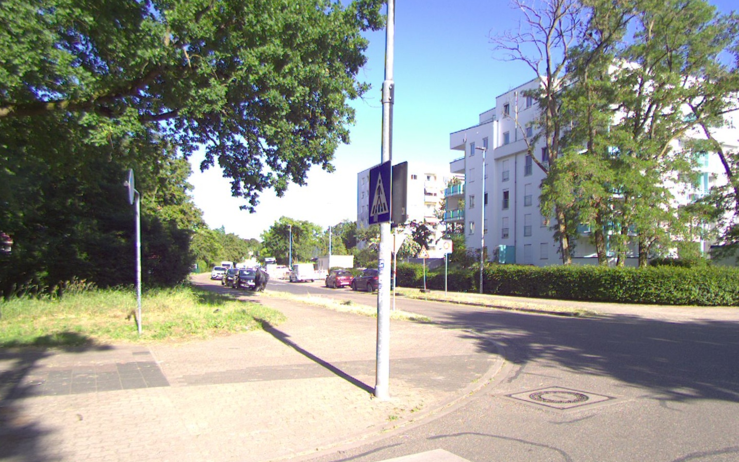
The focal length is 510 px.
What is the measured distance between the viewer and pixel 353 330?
39.1ft

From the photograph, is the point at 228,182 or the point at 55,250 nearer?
the point at 228,182

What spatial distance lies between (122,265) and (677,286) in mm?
25512

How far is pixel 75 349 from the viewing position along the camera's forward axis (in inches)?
338

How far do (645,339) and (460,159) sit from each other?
47820 millimetres

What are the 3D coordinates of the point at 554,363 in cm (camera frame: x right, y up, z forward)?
(315, -217, 863)

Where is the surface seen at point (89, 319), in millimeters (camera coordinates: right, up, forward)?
(-6486, -1966, 11450)

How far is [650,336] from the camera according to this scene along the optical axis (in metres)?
11.8

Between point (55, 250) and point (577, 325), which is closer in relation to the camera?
point (577, 325)

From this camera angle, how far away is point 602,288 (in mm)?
23560

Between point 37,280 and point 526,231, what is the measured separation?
39.7 metres

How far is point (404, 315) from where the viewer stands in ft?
52.5

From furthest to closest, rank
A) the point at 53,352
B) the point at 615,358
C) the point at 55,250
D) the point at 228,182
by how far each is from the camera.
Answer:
the point at 55,250
the point at 228,182
the point at 615,358
the point at 53,352

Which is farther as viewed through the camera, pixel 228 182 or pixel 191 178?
pixel 191 178

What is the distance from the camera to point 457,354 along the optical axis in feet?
30.9

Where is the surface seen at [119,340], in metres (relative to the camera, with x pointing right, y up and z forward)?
(-4.77, -2.00, 9.45)

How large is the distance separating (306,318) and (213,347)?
14.7ft

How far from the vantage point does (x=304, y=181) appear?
18.9m

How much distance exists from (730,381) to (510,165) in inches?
1787

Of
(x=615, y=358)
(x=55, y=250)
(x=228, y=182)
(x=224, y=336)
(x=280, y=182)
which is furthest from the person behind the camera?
(x=55, y=250)

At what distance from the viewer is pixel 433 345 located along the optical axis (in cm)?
1033

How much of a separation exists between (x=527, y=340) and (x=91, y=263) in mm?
20597

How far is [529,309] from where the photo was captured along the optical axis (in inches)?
778
